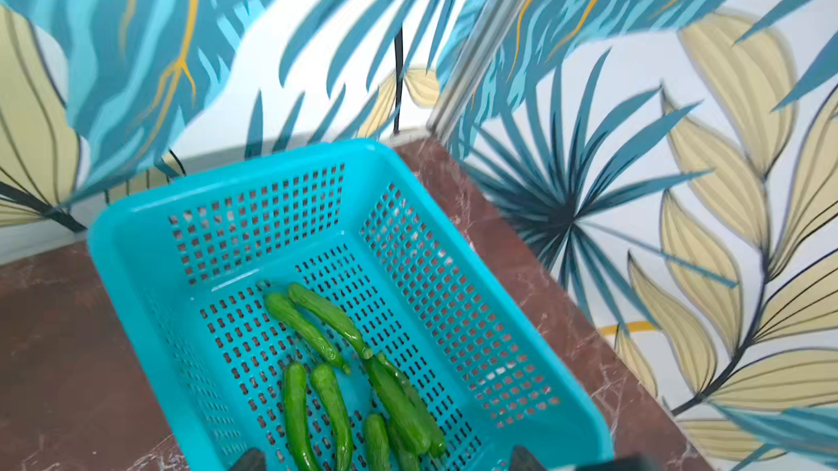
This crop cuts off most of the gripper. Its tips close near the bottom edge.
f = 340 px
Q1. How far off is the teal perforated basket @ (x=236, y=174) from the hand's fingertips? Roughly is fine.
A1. approx. 0.25 meters

